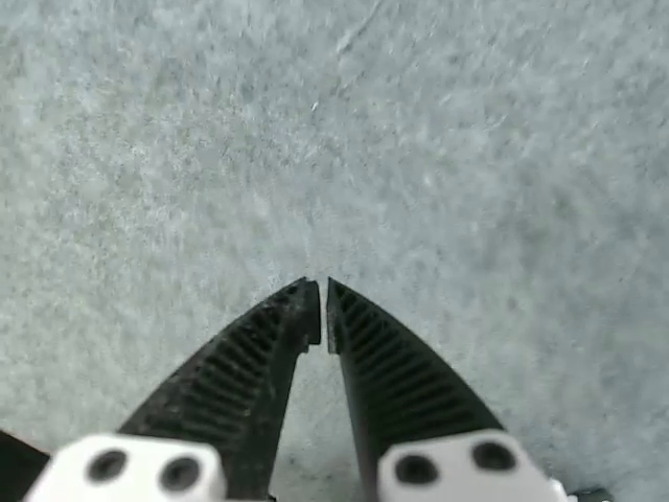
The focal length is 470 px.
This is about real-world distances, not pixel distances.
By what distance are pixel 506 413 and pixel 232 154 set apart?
0.700ft

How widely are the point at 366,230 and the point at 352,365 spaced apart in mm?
145

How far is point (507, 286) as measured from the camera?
25.5 cm

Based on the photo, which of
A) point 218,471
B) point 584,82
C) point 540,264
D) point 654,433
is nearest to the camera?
point 218,471

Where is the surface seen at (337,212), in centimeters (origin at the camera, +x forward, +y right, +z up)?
(24.3, 0.4, 1.6)

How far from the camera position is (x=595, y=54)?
0.224m

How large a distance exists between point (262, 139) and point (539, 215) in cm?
14.6

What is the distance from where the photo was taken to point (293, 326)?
0.388 ft

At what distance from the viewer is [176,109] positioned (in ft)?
0.752

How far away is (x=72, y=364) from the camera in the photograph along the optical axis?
10.45 inches

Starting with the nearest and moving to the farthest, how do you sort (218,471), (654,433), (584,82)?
(218,471) → (584,82) → (654,433)

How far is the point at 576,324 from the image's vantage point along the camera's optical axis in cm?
26.2

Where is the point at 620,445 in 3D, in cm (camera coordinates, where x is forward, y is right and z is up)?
(28.6, 17.6, -12.1)

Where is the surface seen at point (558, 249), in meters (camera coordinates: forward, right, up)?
(0.250, 0.120, -0.003)

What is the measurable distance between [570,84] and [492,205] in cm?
6.7

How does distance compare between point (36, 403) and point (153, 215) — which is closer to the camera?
point (153, 215)

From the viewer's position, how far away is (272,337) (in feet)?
0.372

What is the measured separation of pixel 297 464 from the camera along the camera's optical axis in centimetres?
28.5

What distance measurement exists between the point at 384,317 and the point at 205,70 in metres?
0.162

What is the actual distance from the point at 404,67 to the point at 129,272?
17.4 cm

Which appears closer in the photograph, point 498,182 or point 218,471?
point 218,471

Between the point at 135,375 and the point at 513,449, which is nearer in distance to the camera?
the point at 513,449

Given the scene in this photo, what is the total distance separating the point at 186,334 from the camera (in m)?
0.262
